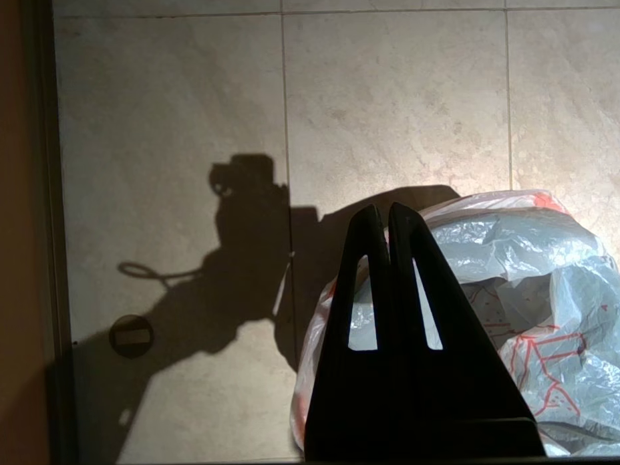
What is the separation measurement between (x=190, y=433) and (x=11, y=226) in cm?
34.8

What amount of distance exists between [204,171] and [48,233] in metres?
0.217

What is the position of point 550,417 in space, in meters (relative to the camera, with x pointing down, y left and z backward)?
(0.151, -0.196, -0.335)

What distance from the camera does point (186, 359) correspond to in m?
0.610

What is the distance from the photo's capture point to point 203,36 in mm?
592

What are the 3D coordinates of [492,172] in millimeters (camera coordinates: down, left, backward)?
(-84, -251, -575)

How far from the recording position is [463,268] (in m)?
0.306

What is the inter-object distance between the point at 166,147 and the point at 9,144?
17.2 centimetres

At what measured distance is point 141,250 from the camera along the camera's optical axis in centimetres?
60.8

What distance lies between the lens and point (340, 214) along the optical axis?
1.936ft

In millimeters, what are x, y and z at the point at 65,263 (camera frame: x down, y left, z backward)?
(42, 331, -615)

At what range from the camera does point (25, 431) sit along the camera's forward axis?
21.35 inches

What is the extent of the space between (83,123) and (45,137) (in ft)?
0.157

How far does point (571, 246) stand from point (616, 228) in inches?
14.39

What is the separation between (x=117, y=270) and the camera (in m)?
0.611

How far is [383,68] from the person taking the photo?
0.580 meters

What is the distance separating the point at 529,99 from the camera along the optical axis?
1.872ft

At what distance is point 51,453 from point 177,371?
18.4 cm
